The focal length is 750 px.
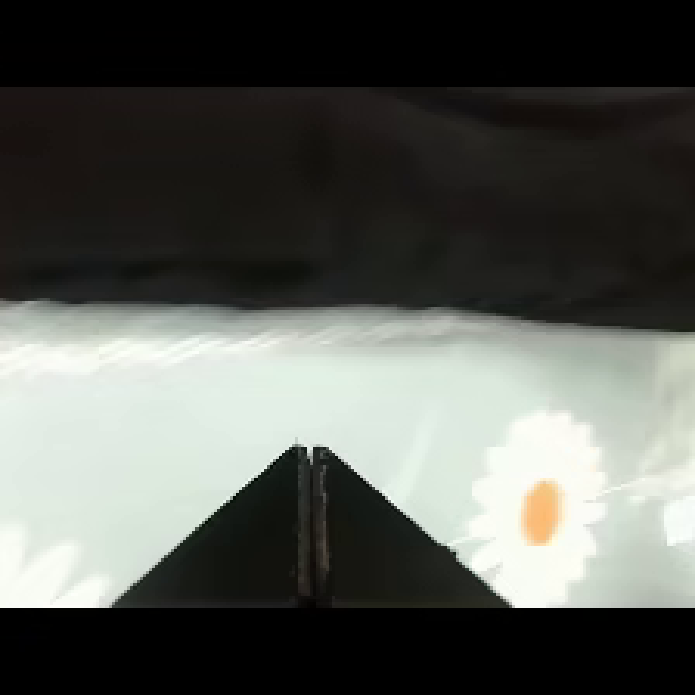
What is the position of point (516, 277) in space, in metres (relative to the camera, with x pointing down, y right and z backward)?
(-0.041, 0.096, -0.371)

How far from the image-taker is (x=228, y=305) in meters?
0.308

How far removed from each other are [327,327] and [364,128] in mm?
89

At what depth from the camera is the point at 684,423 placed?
520 millimetres

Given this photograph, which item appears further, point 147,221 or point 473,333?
point 473,333

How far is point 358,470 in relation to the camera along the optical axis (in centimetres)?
35.1

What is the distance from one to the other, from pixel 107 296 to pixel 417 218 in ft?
0.474

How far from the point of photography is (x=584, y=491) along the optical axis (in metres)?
0.454

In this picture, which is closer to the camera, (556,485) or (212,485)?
(212,485)

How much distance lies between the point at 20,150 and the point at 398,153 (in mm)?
160

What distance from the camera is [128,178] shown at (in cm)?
27.5

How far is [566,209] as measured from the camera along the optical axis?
371 millimetres

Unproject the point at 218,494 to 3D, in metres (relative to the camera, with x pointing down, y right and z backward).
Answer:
(0.056, -0.043, -0.308)

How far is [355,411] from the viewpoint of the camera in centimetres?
34.9

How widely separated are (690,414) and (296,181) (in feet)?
1.180

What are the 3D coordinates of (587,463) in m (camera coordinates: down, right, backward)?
(0.064, 0.162, -0.456)

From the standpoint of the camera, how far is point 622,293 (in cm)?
39.7

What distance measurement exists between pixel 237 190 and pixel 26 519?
148 millimetres

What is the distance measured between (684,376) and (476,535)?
0.729 feet

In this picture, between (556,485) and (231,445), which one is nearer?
(231,445)

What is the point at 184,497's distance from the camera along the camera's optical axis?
299mm
